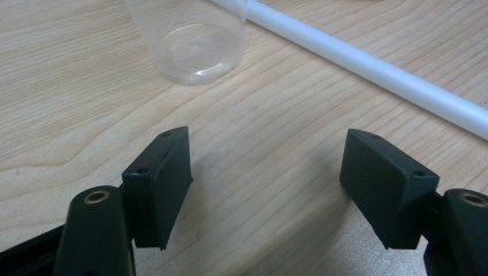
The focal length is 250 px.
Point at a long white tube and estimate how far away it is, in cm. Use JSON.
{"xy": [442, 102], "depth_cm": 11.4}
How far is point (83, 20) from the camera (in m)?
0.152
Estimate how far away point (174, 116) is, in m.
0.119
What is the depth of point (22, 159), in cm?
10.8
